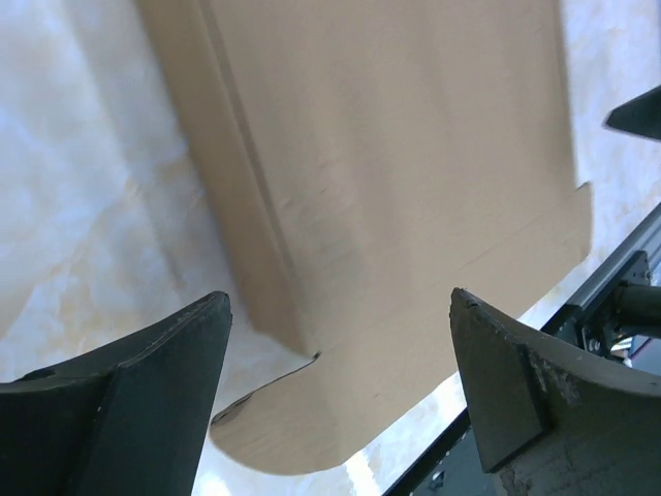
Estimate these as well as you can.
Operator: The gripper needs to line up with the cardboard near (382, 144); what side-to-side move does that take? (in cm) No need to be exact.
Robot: right by 2 centimetres
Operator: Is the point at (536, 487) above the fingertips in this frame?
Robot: no
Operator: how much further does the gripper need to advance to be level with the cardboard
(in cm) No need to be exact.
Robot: 8 centimetres
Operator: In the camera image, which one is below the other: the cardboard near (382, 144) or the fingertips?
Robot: the fingertips
